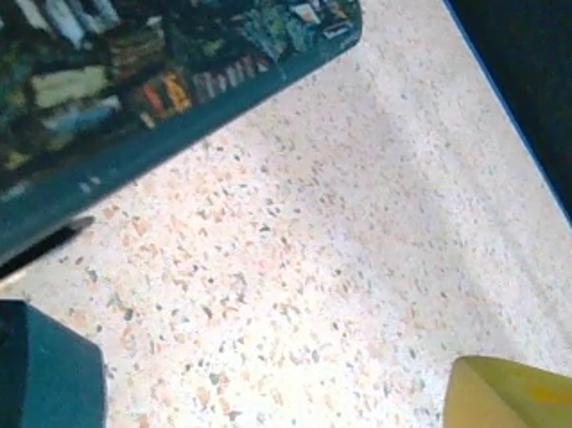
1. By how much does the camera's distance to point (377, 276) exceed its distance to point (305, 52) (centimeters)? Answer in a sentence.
The gap is 16.6 centimetres.
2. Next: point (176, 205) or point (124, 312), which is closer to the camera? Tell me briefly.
Point (124, 312), by the look of it.
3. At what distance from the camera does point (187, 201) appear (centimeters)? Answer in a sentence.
That's 18.1 centimetres.
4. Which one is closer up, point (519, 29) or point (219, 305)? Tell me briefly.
Should be point (219, 305).
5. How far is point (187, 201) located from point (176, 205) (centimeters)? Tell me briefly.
About 0.5 centimetres apart.
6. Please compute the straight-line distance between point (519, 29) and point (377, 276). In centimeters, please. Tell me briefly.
40.4 centimetres
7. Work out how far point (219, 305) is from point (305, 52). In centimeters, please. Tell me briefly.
Looks like 9.9 centimetres.
